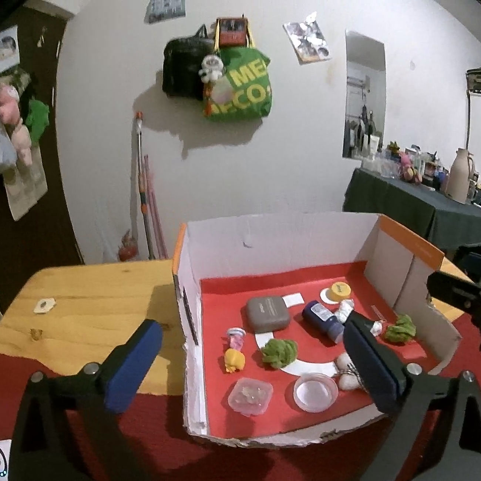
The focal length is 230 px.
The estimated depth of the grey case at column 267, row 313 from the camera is 10 inches.
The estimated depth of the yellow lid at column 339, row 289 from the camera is 12 inches.
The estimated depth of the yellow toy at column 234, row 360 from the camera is 8 inches.
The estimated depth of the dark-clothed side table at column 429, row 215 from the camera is 26 inches.
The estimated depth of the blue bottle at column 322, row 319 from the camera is 9 inches.
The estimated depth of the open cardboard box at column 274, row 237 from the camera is 11 inches.
